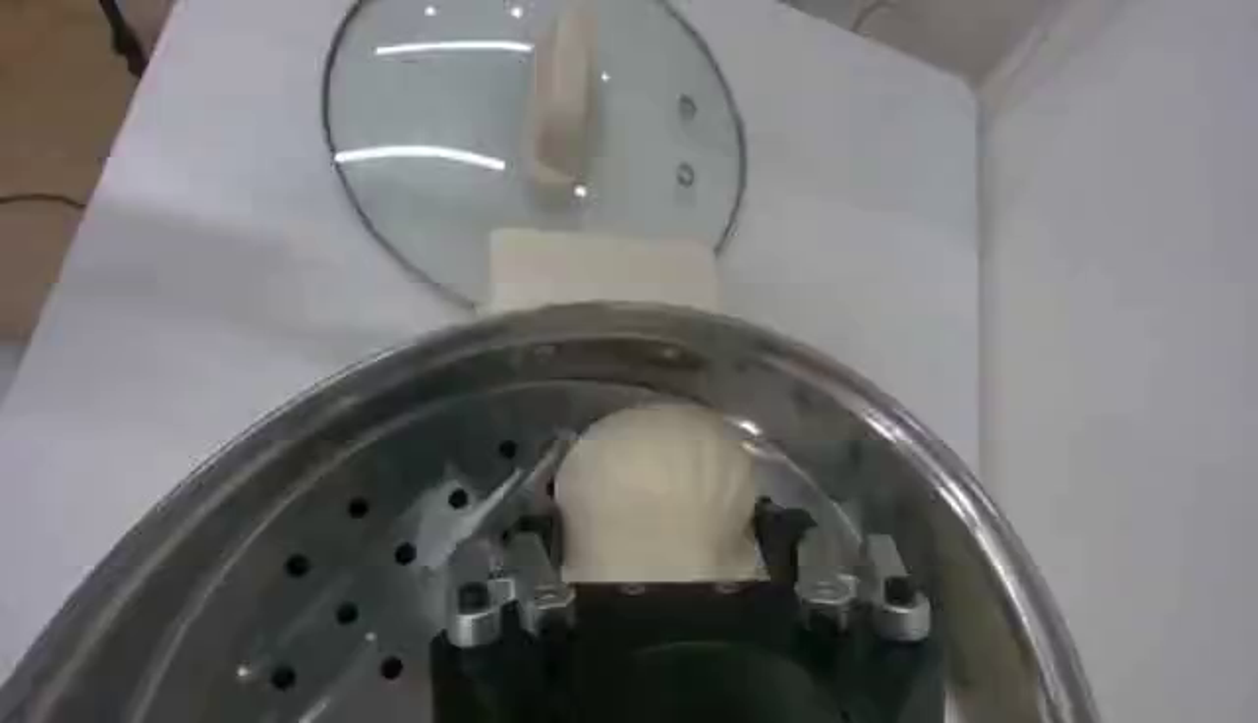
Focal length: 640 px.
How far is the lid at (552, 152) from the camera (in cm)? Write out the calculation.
Physical span ≈ 28.7 cm
Edges: (333, 152), (743, 152)
Span in the image = 743 − 333 = 410 px
Distance = focal length × physical span / span in the image = 640 × 28.7 / 410 = 44.8 cm
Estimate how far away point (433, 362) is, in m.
0.17
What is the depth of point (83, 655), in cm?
13.2
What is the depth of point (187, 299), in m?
0.35
